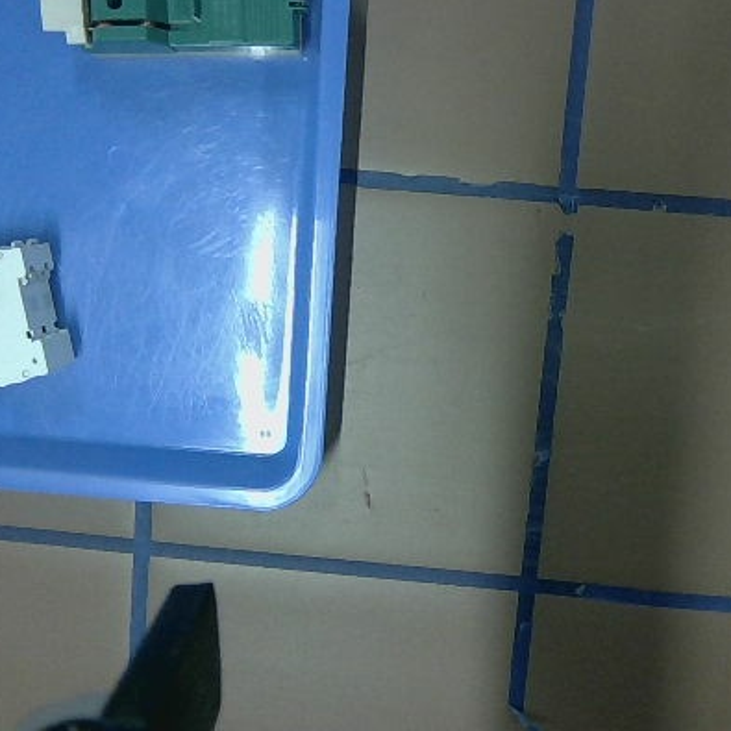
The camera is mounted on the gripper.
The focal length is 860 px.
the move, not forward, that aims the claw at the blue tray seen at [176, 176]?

left by 0.149 metres and up by 0.085 metres

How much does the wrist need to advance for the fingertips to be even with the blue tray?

~0.351 metres

